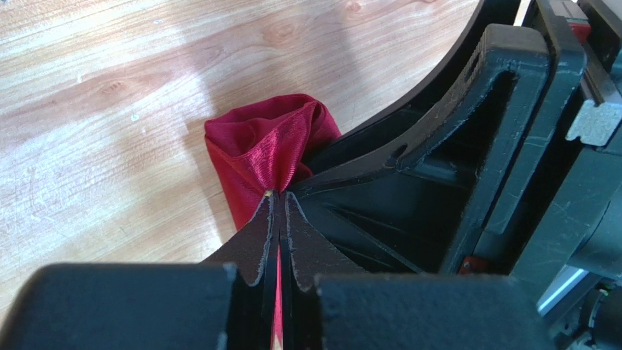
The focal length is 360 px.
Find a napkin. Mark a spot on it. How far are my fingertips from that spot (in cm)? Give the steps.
Where the fingertips would meet: at (280, 202), depth ~ 14.9 cm
Napkin: at (263, 149), depth ~ 15.0 cm
Forward = object depth - fingertip depth = 15.0 - 14.9 = 0.1 cm
Right of the fingertips ~ -0.7 cm
Down from the fingertips ~ -2.2 cm
Distance = sqrt(forward**2 + right**2 + down**2) = sqrt(0.1**2 + (-0.7)**2 + (-2.2)**2) = 2.3 cm
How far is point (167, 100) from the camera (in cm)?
16.7
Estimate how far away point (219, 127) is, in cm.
16.1
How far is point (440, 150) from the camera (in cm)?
10.5
